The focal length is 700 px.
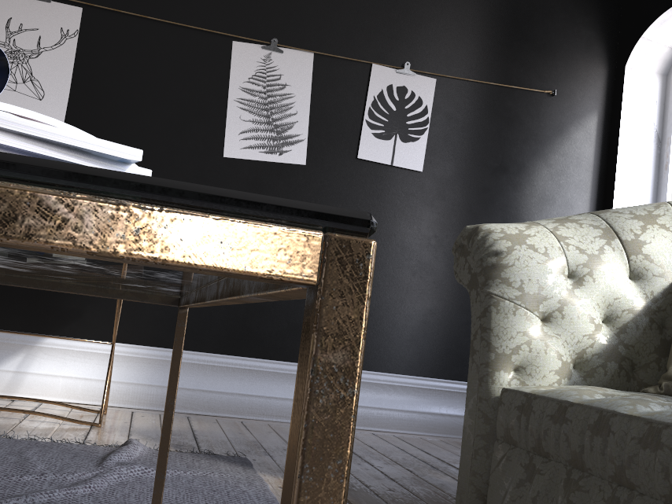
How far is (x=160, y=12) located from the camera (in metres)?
3.82

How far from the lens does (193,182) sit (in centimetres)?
379

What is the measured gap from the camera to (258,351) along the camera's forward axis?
380 centimetres

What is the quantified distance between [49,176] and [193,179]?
360cm

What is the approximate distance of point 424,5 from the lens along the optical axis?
13.9 feet

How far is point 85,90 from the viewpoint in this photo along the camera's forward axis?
3.68m

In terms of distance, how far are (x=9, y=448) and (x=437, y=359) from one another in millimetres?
2474

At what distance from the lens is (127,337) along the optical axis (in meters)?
3.63

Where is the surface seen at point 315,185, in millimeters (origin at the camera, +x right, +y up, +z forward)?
(-119, 374, 3967)

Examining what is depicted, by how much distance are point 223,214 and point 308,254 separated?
0.13 ft

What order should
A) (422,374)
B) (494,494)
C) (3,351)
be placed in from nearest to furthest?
(494,494) < (3,351) < (422,374)

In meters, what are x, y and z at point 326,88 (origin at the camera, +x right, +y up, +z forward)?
(-0.05, 0.94, 4.03)

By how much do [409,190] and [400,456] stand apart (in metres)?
1.62

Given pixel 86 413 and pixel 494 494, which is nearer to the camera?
pixel 494 494

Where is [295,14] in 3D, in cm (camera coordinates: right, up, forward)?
(-23, 136, 402)

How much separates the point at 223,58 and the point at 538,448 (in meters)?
2.86

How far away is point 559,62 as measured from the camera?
445 centimetres

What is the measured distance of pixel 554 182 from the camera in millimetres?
4367

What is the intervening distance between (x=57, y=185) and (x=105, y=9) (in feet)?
12.7

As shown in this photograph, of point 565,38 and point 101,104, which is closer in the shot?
point 101,104

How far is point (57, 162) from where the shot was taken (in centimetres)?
27

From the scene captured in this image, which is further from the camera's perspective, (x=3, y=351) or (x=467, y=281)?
(x=3, y=351)

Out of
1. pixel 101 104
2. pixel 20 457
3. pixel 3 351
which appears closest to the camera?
pixel 20 457
